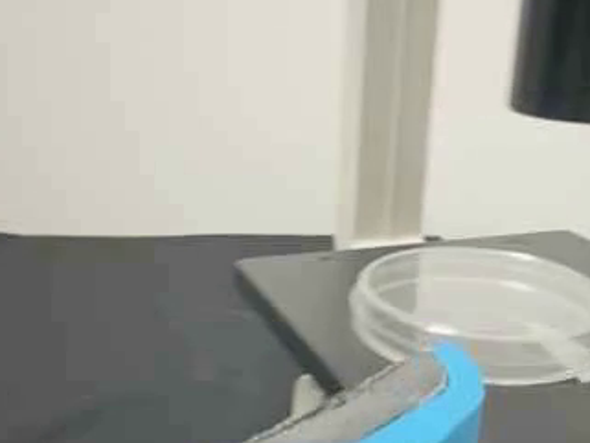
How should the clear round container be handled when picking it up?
Gently, by its sides, keeping it level
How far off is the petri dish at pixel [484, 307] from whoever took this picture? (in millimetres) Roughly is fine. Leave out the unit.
269
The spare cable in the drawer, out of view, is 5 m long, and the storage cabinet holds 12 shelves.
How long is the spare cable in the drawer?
The spare cable is 5 m long.
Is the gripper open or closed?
Can't tell; only one finger is clearly visible
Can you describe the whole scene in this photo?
A clear, shallow round dish rests on a dark flat platform, with a pale metal post standing behind it and a black cylinder hanging above. A blue and grey gripper finger reaches in from the bottom edge. The background is a plain off-white wall above a dark surface.
